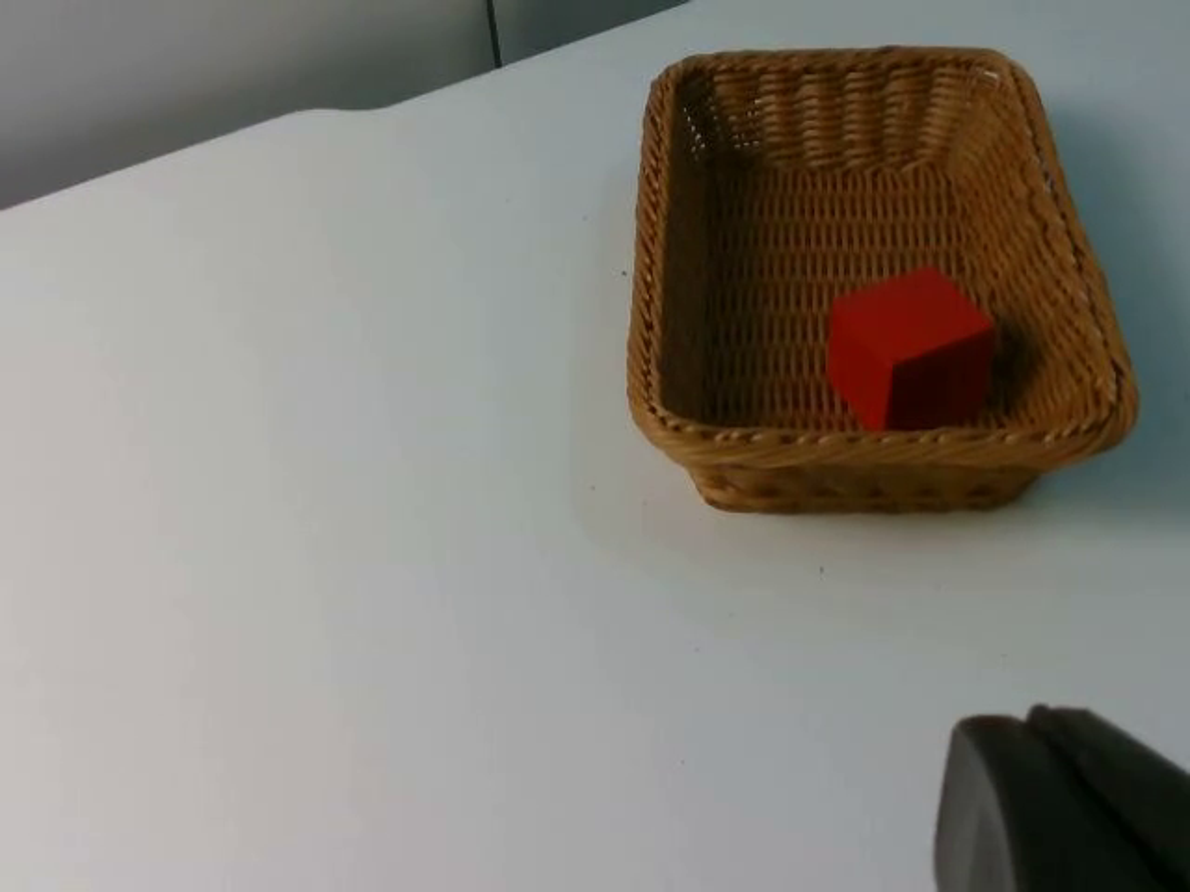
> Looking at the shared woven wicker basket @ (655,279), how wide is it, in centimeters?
Close to 20.2 cm.
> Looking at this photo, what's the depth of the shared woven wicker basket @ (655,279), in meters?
Maybe 0.514 m.
